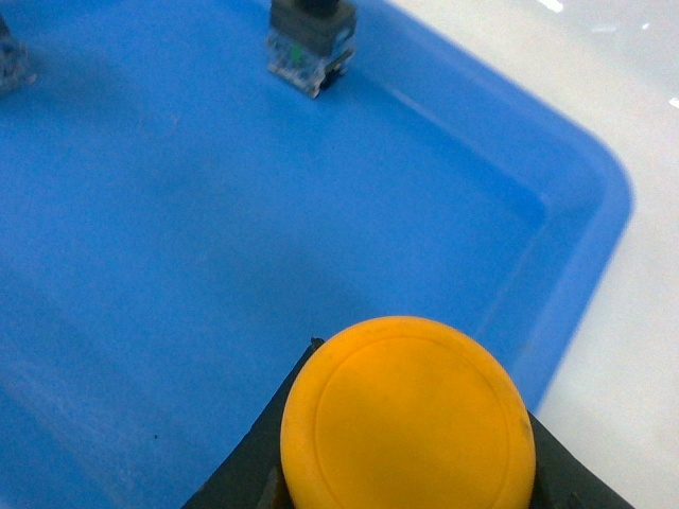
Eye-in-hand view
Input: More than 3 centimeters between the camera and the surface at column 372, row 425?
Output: yes
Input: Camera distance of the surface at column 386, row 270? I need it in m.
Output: 0.184 meters
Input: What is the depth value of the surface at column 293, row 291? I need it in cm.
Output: 17.2 centimeters
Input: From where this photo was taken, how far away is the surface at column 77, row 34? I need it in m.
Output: 0.214 meters
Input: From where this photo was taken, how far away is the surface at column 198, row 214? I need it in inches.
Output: 7.1 inches
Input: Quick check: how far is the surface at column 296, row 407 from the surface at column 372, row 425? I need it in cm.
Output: 1.2 centimeters
